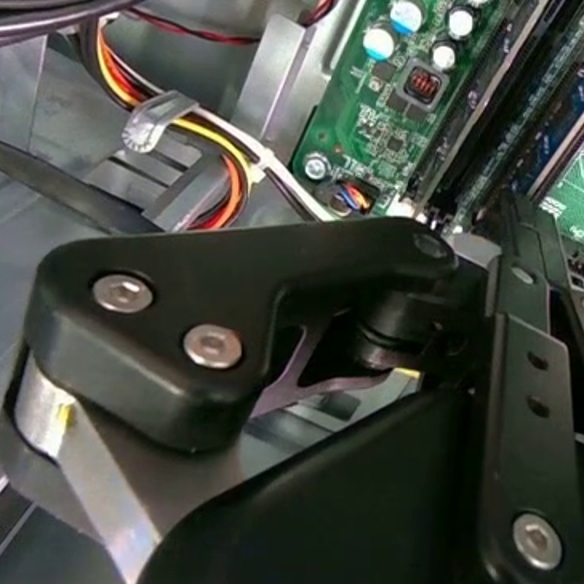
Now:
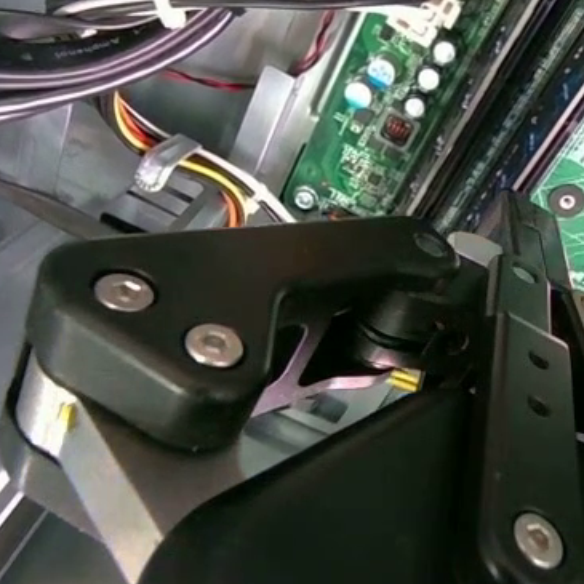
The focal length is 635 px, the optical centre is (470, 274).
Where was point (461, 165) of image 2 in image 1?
[493, 128]
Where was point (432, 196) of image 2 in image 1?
[461, 162]
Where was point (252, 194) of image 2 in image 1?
[256, 160]
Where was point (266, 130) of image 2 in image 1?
[272, 90]
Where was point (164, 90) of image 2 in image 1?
[157, 45]
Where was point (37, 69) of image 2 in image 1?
out of view
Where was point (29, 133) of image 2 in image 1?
out of view
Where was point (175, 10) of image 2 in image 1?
out of view
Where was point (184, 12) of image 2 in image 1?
out of view
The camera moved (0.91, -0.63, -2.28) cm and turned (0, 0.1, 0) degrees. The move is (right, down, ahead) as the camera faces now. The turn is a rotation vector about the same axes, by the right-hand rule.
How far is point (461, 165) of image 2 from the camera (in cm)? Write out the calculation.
In image 1: (493, 128)
Lens distortion: small
With the camera's turn undone = (493, 128) rotated by (0, -0.1, 0) degrees = (492, 128)
Disparity in y = 128 - 165 = -37 px
Pixels from centre = 128 - 274 = -146 px
Depth = (focal length · move down - pixels from centre · move ahead) / disparity = (635 · (-0.63) - (-146) · (-2.28)) / (-37) = (-400.05 - 332.88) / (-37) = -732.93 / (-37) = 19.8 cm
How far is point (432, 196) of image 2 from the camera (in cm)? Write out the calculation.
In image 1: (461, 162)
Lens distortion: small
With the camera's turn undone = (461, 162) rotated by (0, -0.1, 0) degrees = (460, 162)
Disparity in y = 162 - 196 = -34 px
Pixels from centre = 162 - 274 = -112 px
Depth = (focal length · move down - pixels from centre · move ahead) / disparity = (635 · (-0.63) - (-112) · (-2.28)) / (-34) = (-400.05 - 255.36) / (-34) = -655.41 / (-34) = 19.3 cm
